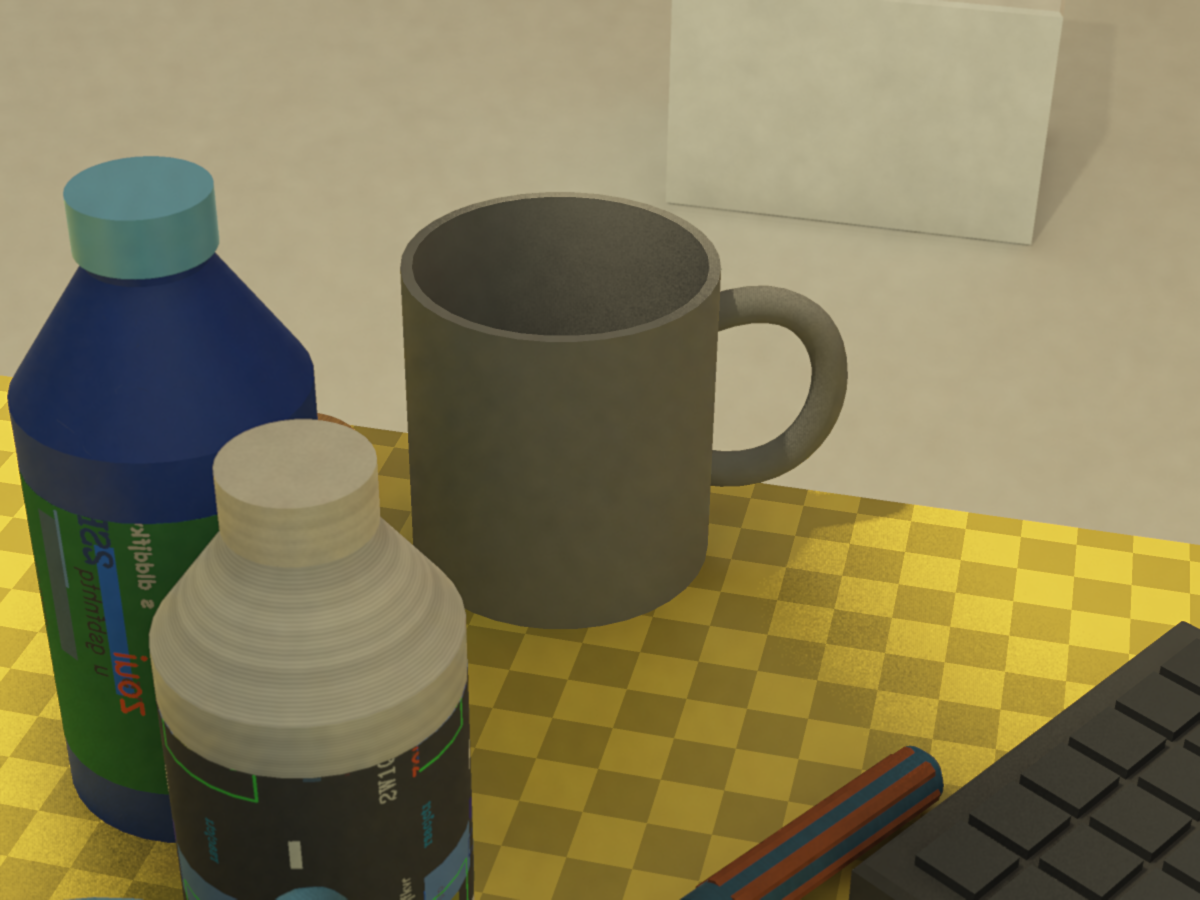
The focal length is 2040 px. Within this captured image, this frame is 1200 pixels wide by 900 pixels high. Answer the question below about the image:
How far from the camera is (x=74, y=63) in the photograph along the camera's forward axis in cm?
241.9

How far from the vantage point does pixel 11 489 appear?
588mm

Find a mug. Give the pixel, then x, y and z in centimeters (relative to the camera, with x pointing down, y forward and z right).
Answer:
[581,423], at (-0.7, 50.2, -0.5)

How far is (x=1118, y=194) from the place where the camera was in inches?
84.74

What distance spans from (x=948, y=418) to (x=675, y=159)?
0.471 meters

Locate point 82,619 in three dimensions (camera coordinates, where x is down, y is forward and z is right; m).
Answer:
(0.036, 0.438, -0.111)

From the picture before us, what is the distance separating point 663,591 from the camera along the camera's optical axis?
54.3cm

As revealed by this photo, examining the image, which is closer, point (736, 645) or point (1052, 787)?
point (1052, 787)

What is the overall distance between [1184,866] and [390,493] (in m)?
0.250

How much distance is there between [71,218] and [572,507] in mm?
158

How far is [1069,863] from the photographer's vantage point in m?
0.442

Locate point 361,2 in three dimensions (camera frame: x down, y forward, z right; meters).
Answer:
(-0.569, 2.598, -0.303)

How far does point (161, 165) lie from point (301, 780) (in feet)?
0.434

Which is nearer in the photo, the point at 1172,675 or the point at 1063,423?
the point at 1172,675

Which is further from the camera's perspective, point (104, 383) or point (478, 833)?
point (478, 833)

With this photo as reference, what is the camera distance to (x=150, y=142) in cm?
223.5

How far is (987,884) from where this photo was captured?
43.6 cm

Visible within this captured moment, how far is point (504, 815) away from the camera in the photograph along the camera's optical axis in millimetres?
477
